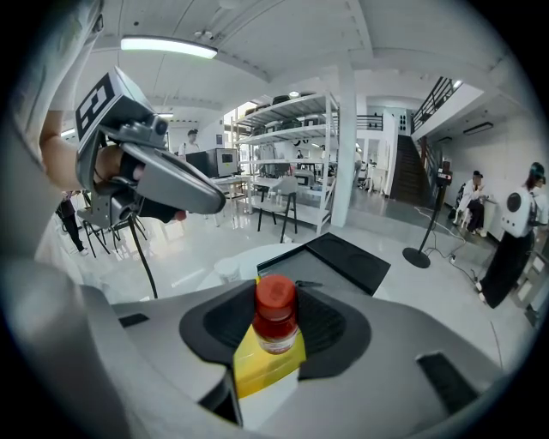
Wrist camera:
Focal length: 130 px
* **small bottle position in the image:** (276, 313)
